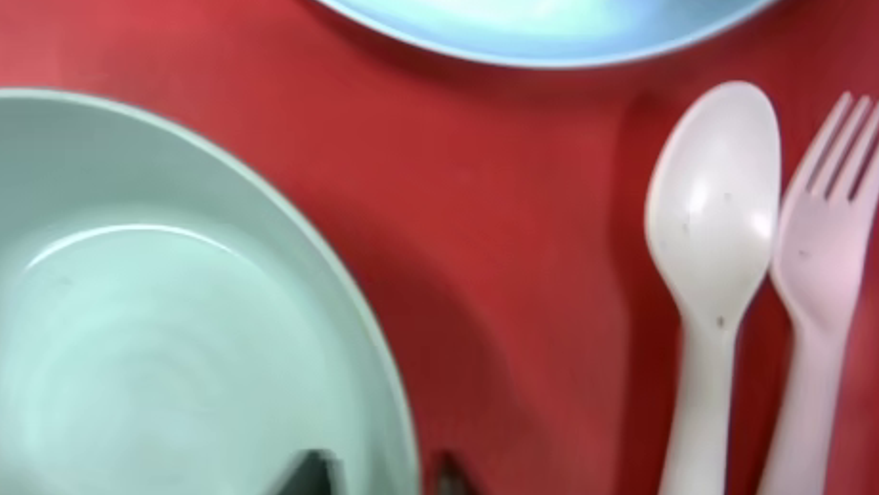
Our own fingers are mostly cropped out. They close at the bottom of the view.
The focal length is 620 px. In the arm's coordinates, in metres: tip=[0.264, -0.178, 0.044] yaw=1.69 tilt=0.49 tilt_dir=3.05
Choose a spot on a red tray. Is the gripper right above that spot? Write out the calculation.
Red tray: at (463, 169)
Where the gripper would land: (365, 434)
Offset right in the image ≈ 0.025 m
Offset up in the image ≈ 0.057 m
Image right, in the arm's axes = (cos(yaw), sin(yaw)) = (cos(1.69), sin(1.69)) = (-0.119, 0.993)
Image up, in the arm's axes = (-sin(yaw), cos(yaw)) = (-0.993, -0.119)
Move = offset right × image right + offset up × image up = 0.025 × (-0.119, 0.993) + 0.057 × (-0.993, -0.119) = (-0.060, 0.018) m
Goal = tip + move = (0.264, -0.178) + (-0.060, 0.018) = (0.204, -0.160) m
Length of the move = √((-0.060)² + 0.018²) = 0.063 m
Lined up (within 0.02 m)? 0.063 ≥ 0.02, so no
